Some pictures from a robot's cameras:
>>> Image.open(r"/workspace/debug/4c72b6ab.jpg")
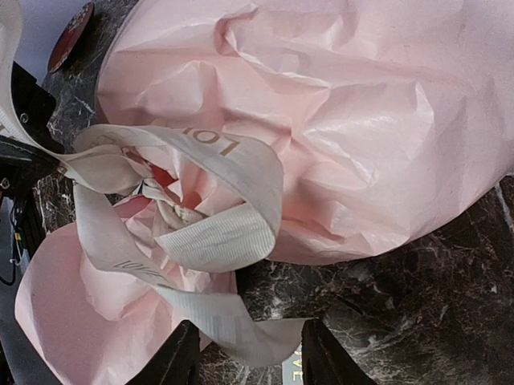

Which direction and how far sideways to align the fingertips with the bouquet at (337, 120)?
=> 28 mm right, roughly.
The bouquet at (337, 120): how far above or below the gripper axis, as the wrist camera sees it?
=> Nudge it 72 mm up.
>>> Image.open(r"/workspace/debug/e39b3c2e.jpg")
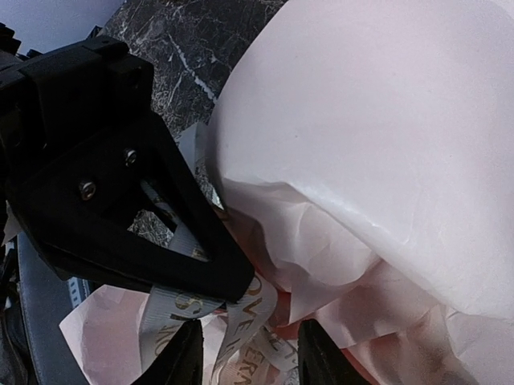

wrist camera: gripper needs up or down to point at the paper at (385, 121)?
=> Up, in the camera frame.
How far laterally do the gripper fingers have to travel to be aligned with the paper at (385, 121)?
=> 32 mm right to line up with the paper at (385, 121).
